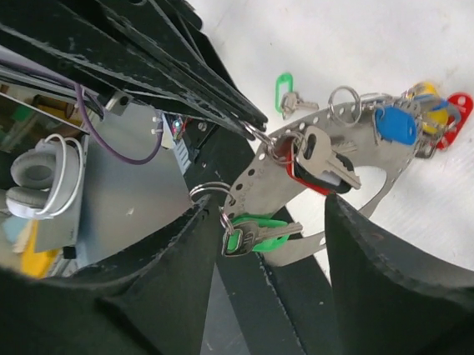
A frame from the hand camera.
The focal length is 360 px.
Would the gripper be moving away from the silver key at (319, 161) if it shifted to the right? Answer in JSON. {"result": false}
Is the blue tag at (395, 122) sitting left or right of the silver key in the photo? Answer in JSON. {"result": "right"}
